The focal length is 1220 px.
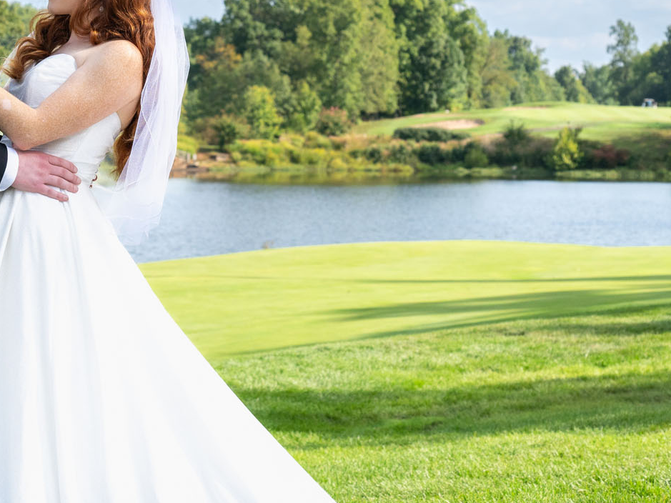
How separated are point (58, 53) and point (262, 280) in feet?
56.8

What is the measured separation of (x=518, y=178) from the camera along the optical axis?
260ft

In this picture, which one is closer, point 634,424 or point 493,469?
point 493,469

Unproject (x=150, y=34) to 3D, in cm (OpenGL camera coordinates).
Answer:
(-64, 75, -415)

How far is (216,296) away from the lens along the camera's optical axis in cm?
1954

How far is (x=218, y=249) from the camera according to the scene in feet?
119

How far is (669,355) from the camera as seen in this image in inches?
497

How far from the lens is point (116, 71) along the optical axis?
4031mm

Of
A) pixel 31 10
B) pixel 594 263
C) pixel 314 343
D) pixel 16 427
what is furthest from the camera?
pixel 31 10

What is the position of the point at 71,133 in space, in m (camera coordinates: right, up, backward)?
(-0.89, 0.40, -4.04)

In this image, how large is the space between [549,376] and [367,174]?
67044 mm

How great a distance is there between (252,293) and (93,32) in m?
15.9

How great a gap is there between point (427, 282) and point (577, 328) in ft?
21.5

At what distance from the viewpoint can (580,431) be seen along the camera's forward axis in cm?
858

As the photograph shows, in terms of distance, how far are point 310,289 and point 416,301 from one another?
2374 millimetres

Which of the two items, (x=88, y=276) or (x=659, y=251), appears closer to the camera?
(x=88, y=276)

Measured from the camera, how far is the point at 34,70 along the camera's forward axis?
4.01 metres

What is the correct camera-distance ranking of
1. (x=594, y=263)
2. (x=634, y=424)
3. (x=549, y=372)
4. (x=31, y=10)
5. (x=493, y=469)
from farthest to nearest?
(x=31, y=10) → (x=594, y=263) → (x=549, y=372) → (x=634, y=424) → (x=493, y=469)

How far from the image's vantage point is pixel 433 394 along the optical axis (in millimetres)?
11148

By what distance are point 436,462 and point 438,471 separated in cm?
31

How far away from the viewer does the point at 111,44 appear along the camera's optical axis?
404 cm

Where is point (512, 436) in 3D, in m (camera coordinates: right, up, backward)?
(1.17, -1.24, -8.52)

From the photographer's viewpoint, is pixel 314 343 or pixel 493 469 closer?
pixel 493 469
